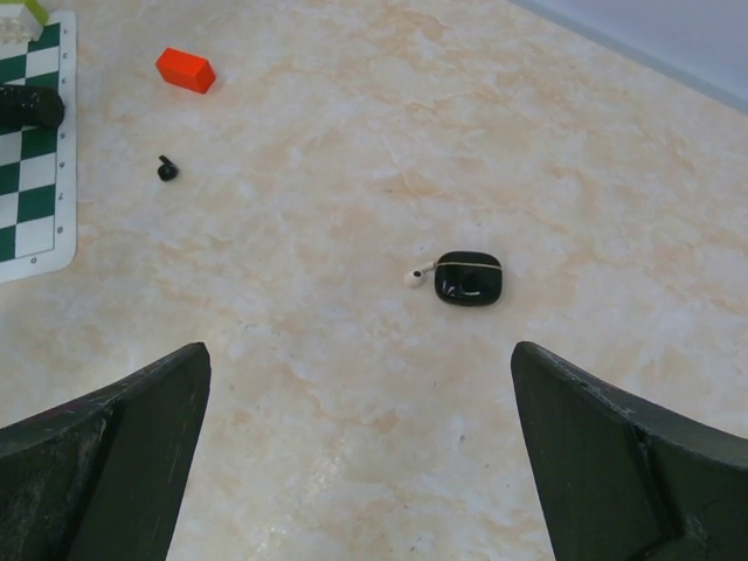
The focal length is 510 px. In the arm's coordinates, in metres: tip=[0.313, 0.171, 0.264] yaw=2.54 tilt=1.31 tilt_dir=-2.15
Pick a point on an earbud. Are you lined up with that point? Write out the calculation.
Earbud: pixel (416, 275)
Where the gripper would land if lowered straight down: (382, 453)
Offset right in the image ≈ 0.028 m
Offset up in the image ≈ 0.141 m
Image right, in the arm's axes = (cos(yaw), sin(yaw)) = (cos(2.54), sin(2.54)) = (-0.824, 0.566)
Image up, in the arm's axes = (-sin(yaw), cos(yaw)) = (-0.566, -0.824)
Move = offset right * image right + offset up * image up = 0.028 * (-0.824, 0.566) + 0.141 * (-0.566, -0.824) = (-0.103, -0.100) m
Target = tip + move = (0.313, 0.171) + (-0.103, -0.100) = (0.210, 0.071) m
Distance to move = sqrt((-0.103)^2 + (-0.100)^2) = 0.144 m
Lined up (within 0.02 m)? 0.144 >= 0.02, so no
